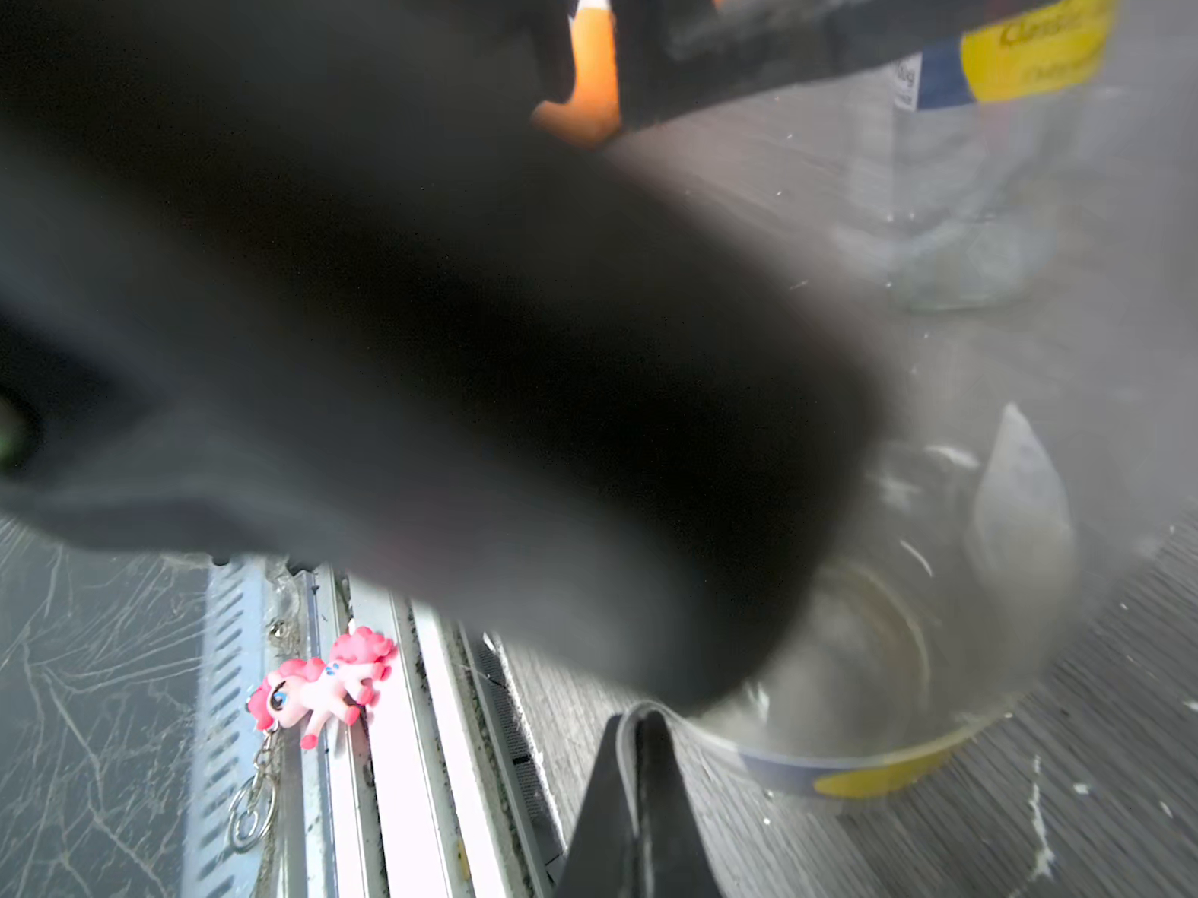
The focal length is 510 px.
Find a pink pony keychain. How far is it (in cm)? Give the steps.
Position in the image: (325, 686)
Edges: (310, 659), (350, 725)
Apparent span = sqrt((350 - 310)^2 + (725 - 659)^2) = 77 px
Actual span ≈ 3.3 cm
Depth = focal length * actual span / apparent span = 510 * 3.3 / 77 = 21.9 cm
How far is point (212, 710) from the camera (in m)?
0.243
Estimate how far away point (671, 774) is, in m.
0.076
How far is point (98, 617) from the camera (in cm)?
32.4
